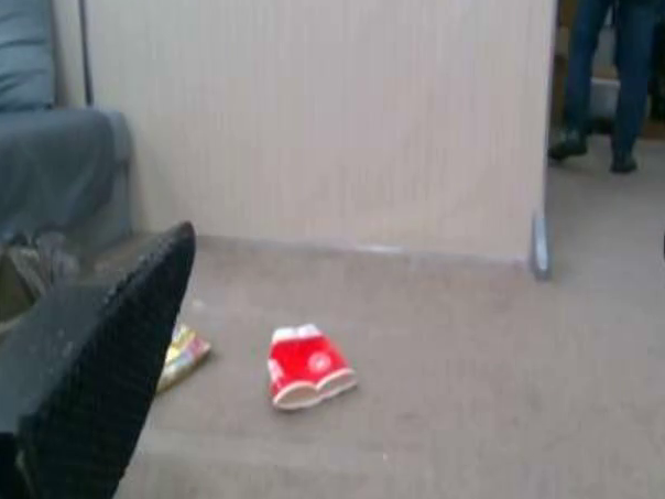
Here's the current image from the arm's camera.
Find how much deeper the surface at x=151, y=133 is than the surface at x=443, y=355 in this image.
(A) 4.5 feet (B) 2.2 feet (C) 1.6 feet (D) 3.1 feet
=> (B) 2.2 feet
Can you tell how far the surface at x=650, y=241 is from the camera?
(A) 5.4 feet (B) 2.9 feet
=> (A) 5.4 feet
depth from camera for the surface at x=286, y=54
(A) 3.3 feet (B) 4.9 feet
=> (B) 4.9 feet
Depth reading at the surface at x=341, y=185?
(A) 8.7 feet (B) 14.9 feet (C) 5.1 feet (D) 25.5 feet
=> (C) 5.1 feet
what is distance of the surface at x=319, y=227 to the camera
(A) 11.3 feet (B) 24.8 feet (C) 2.4 feet (D) 5.2 feet
=> (D) 5.2 feet
Depth reading at the surface at x=86, y=121?
(A) 2.3 feet (B) 1.1 feet (C) 4.8 feet
=> (C) 4.8 feet
What's the as-the-crow-flies distance from the surface at x=151, y=133 to the surface at x=86, y=121?
(A) 0.4 feet (B) 1.3 feet (C) 0.2 feet (D) 0.7 feet
=> (D) 0.7 feet
